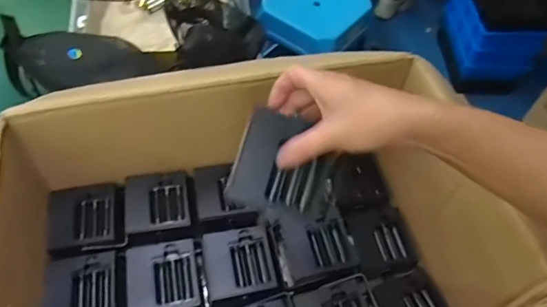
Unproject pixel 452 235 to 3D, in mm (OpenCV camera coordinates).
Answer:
(209, 96, 530)

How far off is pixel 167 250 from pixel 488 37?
1542mm

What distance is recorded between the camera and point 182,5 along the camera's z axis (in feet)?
2.493

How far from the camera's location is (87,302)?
1.707 ft

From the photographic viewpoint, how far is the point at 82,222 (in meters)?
0.582

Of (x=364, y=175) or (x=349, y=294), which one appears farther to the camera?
(x=364, y=175)

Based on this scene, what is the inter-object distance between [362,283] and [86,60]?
22.26 inches

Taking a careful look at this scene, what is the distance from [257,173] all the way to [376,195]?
33.0 cm

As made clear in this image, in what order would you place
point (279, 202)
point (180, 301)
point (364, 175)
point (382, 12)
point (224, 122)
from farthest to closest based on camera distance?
point (382, 12) → point (364, 175) → point (224, 122) → point (180, 301) → point (279, 202)

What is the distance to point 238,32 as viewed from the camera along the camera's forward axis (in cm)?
75.5

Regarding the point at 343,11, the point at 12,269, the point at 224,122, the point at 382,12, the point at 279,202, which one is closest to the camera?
the point at 279,202

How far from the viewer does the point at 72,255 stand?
55.6 centimetres

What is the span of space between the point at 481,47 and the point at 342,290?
1483 mm

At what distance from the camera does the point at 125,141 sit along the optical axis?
1.917ft

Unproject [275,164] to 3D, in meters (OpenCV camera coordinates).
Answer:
(0.001, 0.010, 0.392)

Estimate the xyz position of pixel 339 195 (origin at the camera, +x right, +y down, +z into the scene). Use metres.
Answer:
(0.097, 0.062, 0.661)

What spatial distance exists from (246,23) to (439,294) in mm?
506

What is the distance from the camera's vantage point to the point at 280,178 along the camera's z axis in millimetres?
402

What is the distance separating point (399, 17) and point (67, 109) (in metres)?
1.972

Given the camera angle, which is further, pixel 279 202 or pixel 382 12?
pixel 382 12

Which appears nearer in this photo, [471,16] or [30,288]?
[30,288]

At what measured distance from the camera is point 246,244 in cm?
57.8

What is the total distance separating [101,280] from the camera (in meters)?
0.535
